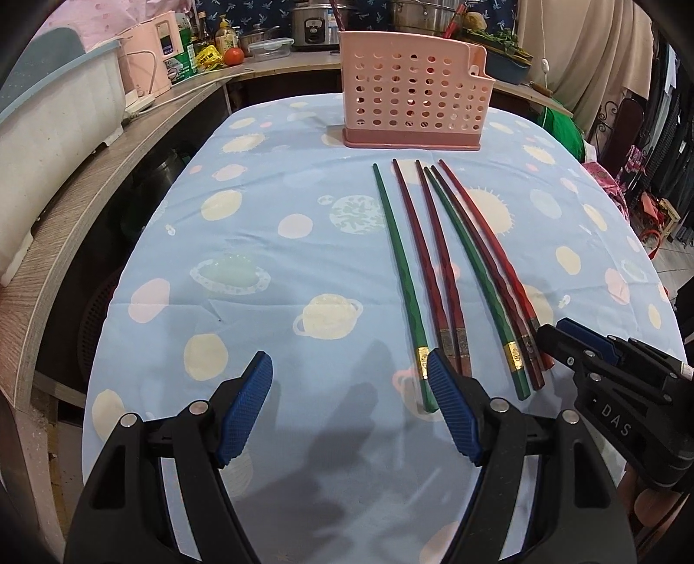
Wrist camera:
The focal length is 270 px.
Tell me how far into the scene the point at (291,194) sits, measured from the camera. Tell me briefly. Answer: Roughly 0.240 m from the viewpoint.
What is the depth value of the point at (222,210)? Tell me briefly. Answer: Approximately 0.232 m.
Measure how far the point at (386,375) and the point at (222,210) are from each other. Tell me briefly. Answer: 0.208 m
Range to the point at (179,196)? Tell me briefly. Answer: 0.252 m from the camera.
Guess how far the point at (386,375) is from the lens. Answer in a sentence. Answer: It's about 0.149 m away.
